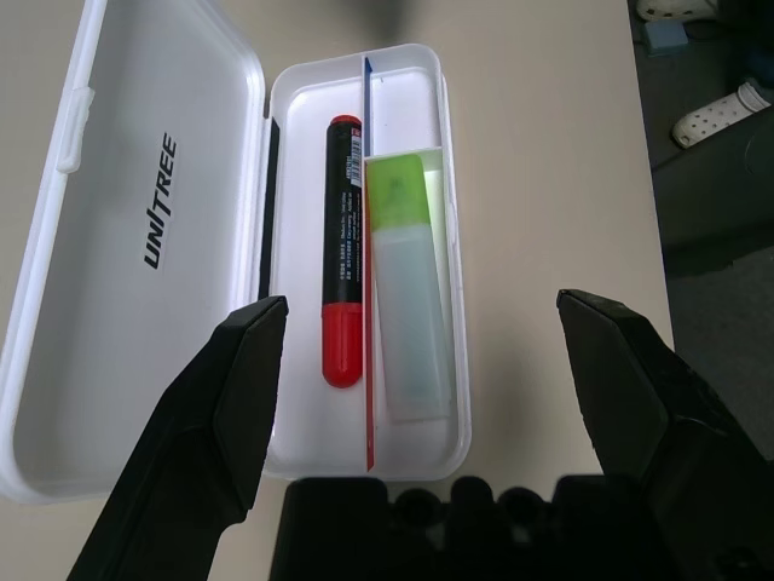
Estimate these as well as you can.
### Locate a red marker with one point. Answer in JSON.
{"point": [344, 254]}

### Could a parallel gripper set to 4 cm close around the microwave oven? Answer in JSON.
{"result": null}

